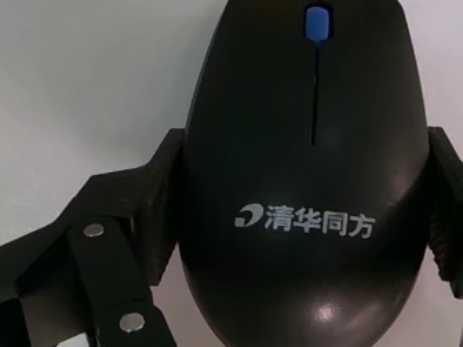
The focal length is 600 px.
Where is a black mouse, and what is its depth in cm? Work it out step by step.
Position in the image: (303, 238)
Opposite edges: (185, 177), (419, 177)
Size in the image = 419 - 185 = 234 px
Actual size ≈ 5.1 cm
Distance = focal length · actual size / size in the image = 600 · 5.1 / 234 = 13.1 cm
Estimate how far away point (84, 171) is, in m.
0.16
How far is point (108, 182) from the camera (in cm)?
12.8
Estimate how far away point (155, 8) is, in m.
0.18
